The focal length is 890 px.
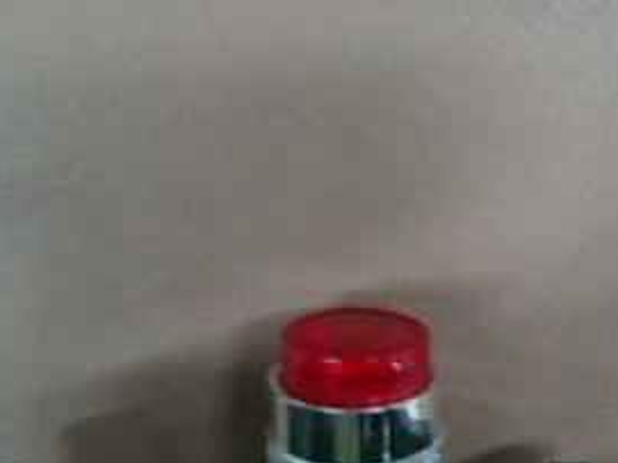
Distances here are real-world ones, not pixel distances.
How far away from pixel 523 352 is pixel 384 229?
0.032 m

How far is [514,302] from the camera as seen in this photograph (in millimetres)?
149

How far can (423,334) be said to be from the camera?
0.142 meters

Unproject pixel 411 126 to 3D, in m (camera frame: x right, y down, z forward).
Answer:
(0.017, -0.017, 0.143)

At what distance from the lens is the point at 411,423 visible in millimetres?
135

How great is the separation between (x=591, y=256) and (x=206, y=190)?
0.065 meters

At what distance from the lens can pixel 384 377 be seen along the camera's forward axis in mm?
133

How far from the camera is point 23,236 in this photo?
0.150 metres

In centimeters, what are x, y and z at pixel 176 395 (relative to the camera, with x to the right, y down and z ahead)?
(-2.2, 2.8, 15.6)

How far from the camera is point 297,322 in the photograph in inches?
5.77

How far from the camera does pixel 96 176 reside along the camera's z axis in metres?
0.147

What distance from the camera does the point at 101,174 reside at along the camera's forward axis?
14.7 cm

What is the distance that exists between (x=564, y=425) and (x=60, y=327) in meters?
0.088

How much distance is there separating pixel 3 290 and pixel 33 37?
0.043 m

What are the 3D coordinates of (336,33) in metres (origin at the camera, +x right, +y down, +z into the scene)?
(0.004, -0.032, 0.141)

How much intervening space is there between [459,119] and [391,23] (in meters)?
0.019

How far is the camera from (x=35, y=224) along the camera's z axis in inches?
5.89

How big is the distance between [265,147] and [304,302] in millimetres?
27
